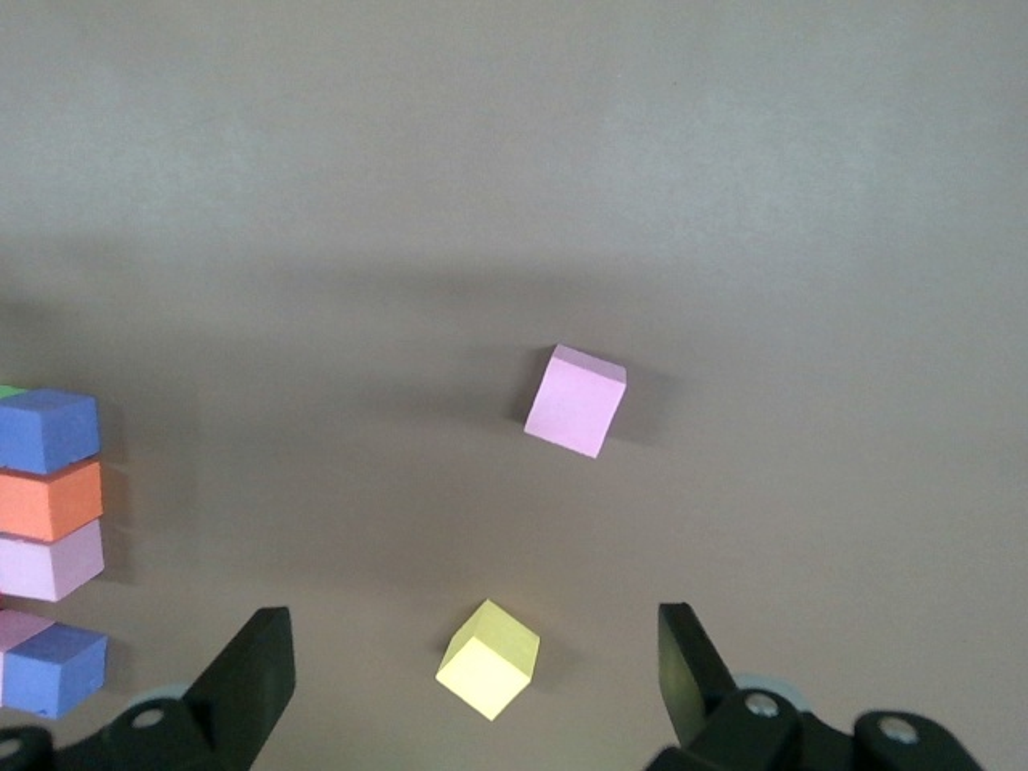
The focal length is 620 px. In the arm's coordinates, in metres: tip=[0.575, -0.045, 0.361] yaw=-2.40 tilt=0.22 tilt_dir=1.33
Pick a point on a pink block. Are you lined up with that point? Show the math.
Pink block: pixel (580, 394)
Spot straight below the gripper: (575, 372)
Error right in the picture ≈ 0.004 m
Error up in the picture ≈ -0.015 m
Picture right, in the arm's axes = (cos(yaw), sin(yaw)) = (cos(-2.40), sin(-2.40)) = (-0.737, -0.675)
Picture up, in the arm's axes = (-sin(yaw), cos(yaw)) = (0.675, -0.737)
Move = error right * picture right + error up * picture up = 0.004 * (-0.737, -0.675) + (-0.015) * (0.675, -0.737) = (-0.013, 0.008) m
Target = tip + move = (0.575, -0.045) + (-0.013, 0.008) = (0.562, -0.037) m
Length of the move = sqrt((-0.013)^2 + 0.008^2) = 0.015 m
Lined up (within 0.02 m)? 0.015 < 0.02, so yes
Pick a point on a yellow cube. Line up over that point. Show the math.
Yellow cube: pixel (487, 667)
Spot straight below the gripper: (575, 372)
Error right in the picture ≈ -0.073 m
Error up in the picture ≈ -0.262 m
Picture right, in the arm's axes = (cos(yaw), sin(yaw)) = (cos(-2.40), sin(-2.40)) = (-0.737, -0.675)
Picture up, in the arm's axes = (-sin(yaw), cos(yaw)) = (0.675, -0.737)
Move = error right * picture right + error up * picture up = -0.073 * (-0.737, -0.675) + (-0.262) * (0.675, -0.737) = (-0.123, 0.242) m
Target = tip + move = (0.575, -0.045) + (-0.123, 0.242) = (0.452, 0.197) m
Length of the move = sqrt((-0.123)^2 + 0.242^2) = 0.271 m
Lined up before moving (within 0.02 m)? 0.271 >= 0.02, so no
